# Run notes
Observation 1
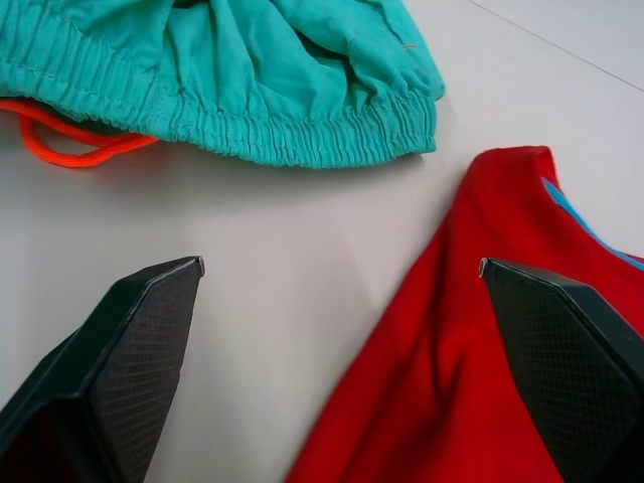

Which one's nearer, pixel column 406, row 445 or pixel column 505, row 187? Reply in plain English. It looks like pixel column 406, row 445 is nearer.
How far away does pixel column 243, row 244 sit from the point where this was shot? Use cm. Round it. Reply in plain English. I'd estimate 15 centimetres.
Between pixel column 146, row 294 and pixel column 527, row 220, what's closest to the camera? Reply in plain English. Pixel column 146, row 294, by the look of it.
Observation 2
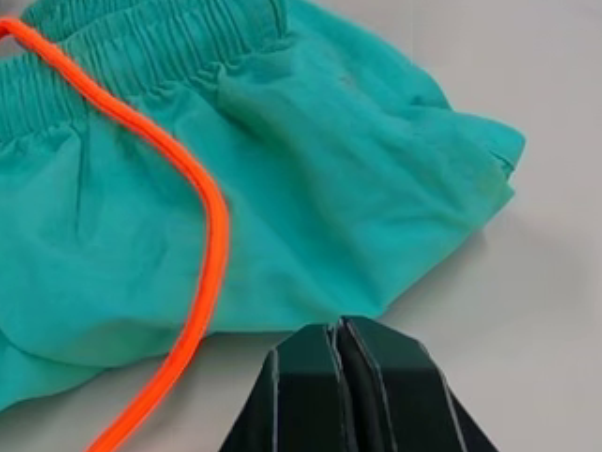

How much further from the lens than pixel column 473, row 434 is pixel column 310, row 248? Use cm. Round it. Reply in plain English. Approximately 13 centimetres.
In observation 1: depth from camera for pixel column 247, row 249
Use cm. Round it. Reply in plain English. It's about 15 centimetres away.
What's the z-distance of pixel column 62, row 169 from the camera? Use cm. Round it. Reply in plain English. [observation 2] Roughly 21 centimetres.
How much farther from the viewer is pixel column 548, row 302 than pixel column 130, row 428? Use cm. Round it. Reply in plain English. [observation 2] 3 centimetres farther.
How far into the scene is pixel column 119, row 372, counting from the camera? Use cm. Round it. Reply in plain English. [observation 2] Its depth is about 20 centimetres.
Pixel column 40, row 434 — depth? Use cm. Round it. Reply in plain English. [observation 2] The depth is 19 centimetres.
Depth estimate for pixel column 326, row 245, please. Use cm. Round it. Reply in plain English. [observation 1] Looks like 15 centimetres.
